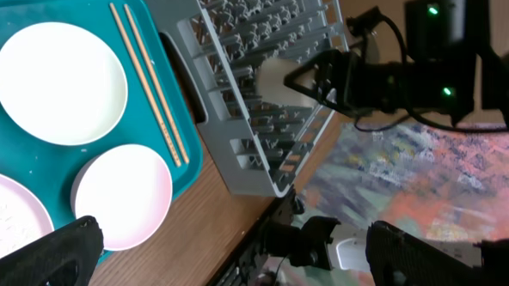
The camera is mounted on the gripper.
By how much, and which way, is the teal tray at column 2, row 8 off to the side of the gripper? I'd say 23 cm to the left.
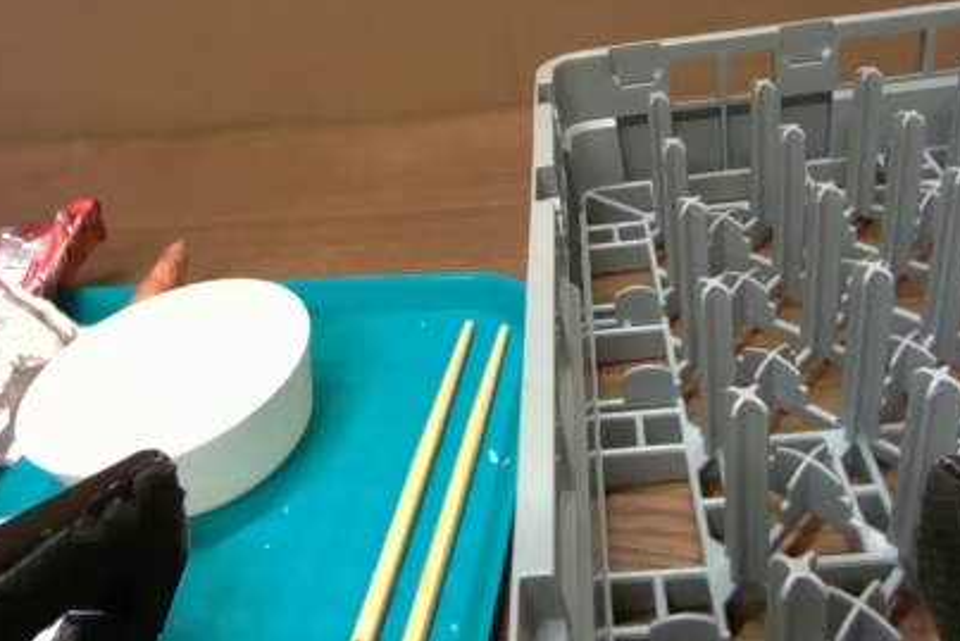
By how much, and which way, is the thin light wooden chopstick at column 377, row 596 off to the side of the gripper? I'd say 6 cm to the left.
